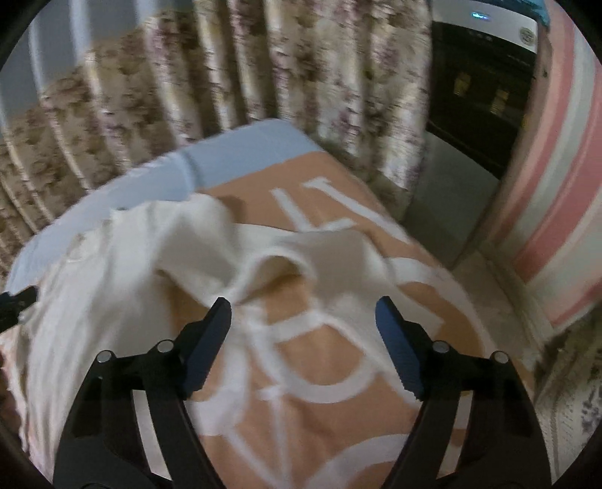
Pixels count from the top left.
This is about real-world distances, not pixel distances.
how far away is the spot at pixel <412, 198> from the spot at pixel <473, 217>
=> approx 28.5 centimeters
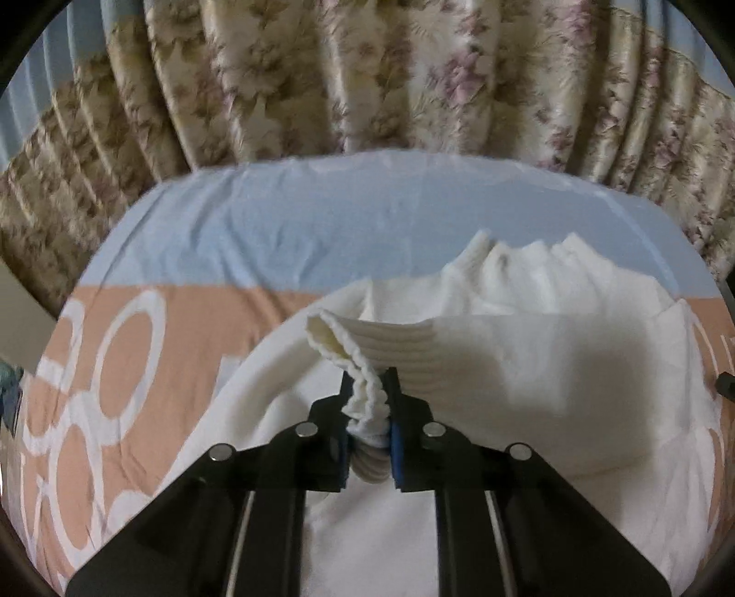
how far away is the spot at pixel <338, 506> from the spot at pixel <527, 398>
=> approx 11.6 centimeters
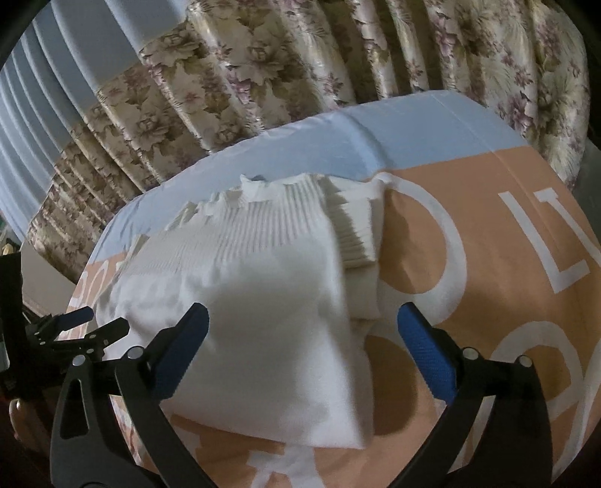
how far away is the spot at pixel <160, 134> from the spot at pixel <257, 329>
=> approx 76.8 centimeters
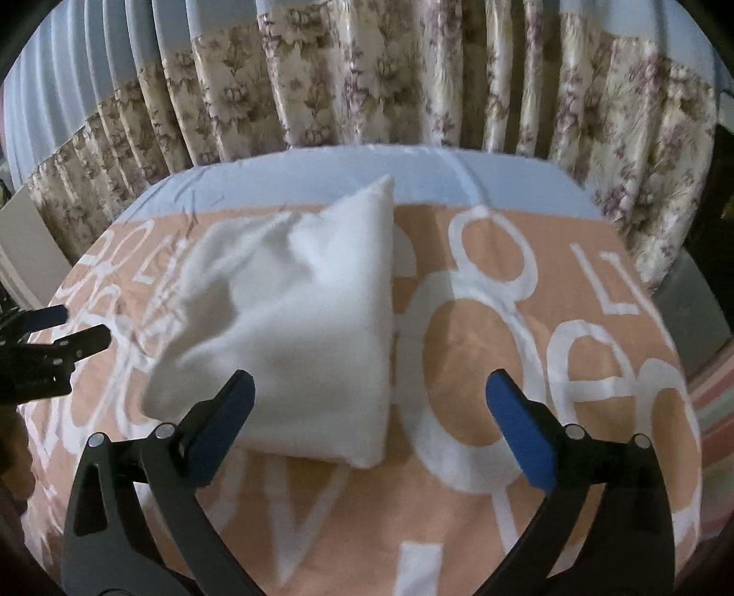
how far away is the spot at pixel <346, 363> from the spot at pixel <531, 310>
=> approx 17.2 centimeters
